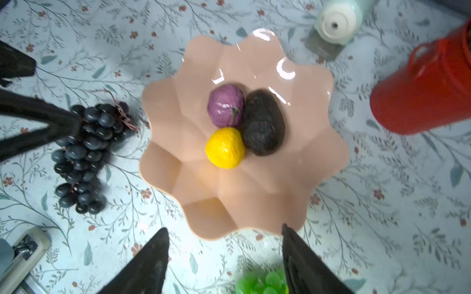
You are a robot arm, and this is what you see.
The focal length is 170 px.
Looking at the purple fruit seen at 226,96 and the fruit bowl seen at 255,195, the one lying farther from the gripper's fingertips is the purple fruit.
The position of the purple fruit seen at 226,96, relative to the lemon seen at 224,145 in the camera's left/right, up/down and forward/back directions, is 0.2cm to the right, 5.9cm up and 1.0cm forward.
